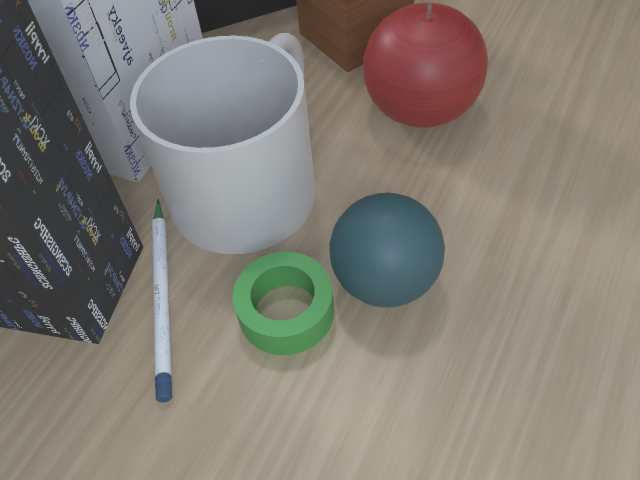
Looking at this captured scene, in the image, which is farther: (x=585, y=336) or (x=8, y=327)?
(x=8, y=327)

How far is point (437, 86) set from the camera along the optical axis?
367mm

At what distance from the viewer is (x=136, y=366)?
0.327 meters

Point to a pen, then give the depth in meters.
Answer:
[161,309], 0.338 meters

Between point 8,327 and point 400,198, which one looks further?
point 8,327

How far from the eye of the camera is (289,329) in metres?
0.313

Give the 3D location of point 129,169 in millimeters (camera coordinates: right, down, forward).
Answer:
(-114, -42, 393)

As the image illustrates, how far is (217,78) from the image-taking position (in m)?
0.371

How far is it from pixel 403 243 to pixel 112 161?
195 mm

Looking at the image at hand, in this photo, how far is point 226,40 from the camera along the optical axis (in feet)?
1.154

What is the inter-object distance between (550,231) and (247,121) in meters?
0.187

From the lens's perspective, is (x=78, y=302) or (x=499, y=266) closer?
(x=78, y=302)

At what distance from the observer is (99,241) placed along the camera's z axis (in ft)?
1.057

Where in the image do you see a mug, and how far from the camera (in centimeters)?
(225, 110), 39.0 centimeters

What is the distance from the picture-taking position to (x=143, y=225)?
0.382m

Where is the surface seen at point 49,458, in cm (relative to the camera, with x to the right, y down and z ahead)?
(-12.4, 10.0, 30.2)

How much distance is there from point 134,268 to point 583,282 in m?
0.240

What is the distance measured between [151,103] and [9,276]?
115mm

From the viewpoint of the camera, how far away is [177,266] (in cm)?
36.3
